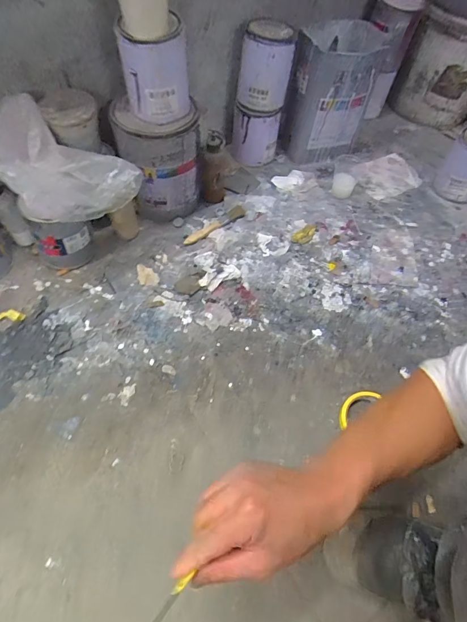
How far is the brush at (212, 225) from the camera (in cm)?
82.1
